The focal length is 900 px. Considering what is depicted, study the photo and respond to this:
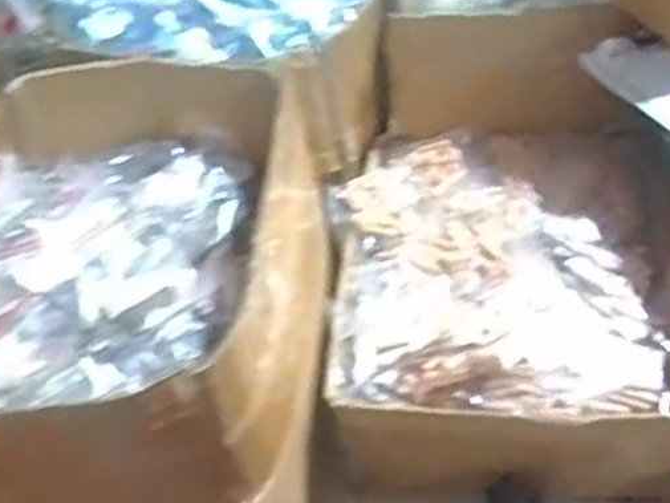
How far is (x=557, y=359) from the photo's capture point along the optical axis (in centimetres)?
60.9

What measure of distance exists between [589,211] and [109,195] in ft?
1.218

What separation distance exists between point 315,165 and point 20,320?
9.97 inches

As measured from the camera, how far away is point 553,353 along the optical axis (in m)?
0.613

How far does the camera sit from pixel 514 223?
0.681 m

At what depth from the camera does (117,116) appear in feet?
2.477

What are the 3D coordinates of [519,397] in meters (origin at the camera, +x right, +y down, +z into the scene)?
(0.126, 0.099, 0.600)

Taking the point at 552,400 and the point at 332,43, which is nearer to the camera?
the point at 552,400

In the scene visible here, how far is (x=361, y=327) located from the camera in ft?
2.184

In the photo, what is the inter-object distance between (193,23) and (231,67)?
0.308 ft

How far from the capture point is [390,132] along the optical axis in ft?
2.706

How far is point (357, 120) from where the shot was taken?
0.800 m

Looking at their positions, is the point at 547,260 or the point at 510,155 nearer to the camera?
the point at 547,260

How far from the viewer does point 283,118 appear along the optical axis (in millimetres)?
683

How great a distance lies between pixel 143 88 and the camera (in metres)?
0.743

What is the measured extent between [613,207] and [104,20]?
44.6 centimetres

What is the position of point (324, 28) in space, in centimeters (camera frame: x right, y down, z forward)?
(-0.7, -19.5, 79.8)

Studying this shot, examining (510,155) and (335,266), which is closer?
(335,266)

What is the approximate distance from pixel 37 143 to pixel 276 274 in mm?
273

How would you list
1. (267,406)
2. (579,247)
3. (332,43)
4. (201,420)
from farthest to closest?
(332,43) > (579,247) > (267,406) > (201,420)

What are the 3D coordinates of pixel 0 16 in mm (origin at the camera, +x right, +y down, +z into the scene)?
(-363, -260, 1062)

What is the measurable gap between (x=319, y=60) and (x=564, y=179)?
22.5 centimetres

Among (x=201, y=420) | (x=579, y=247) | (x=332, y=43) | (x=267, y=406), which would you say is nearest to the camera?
(x=201, y=420)
